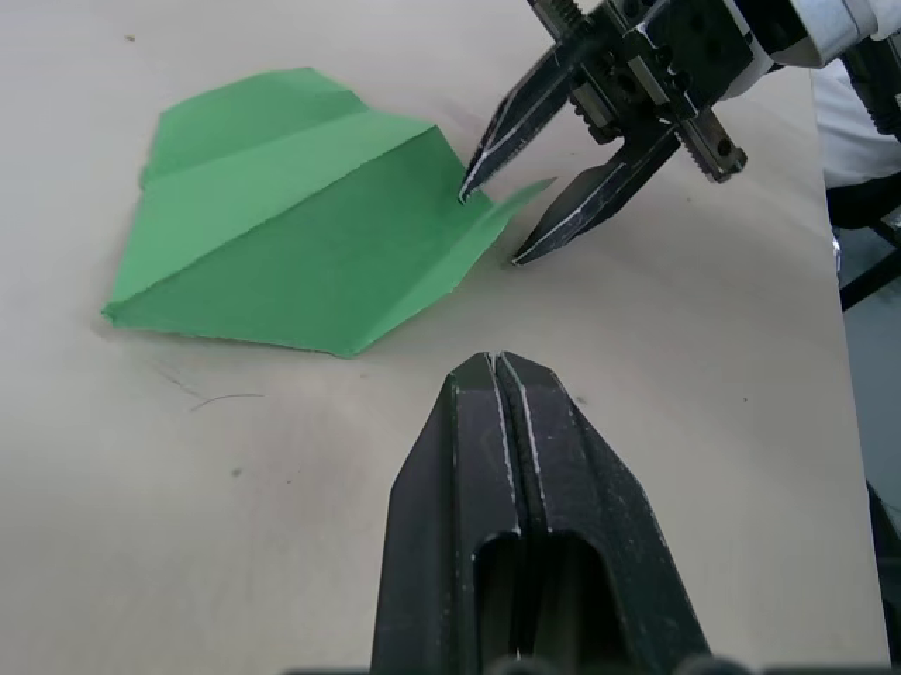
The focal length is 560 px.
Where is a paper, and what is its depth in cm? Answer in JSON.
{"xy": [301, 221], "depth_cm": 18.9}
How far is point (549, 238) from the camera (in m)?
0.199
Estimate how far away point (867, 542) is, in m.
0.189
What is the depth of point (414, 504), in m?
0.064
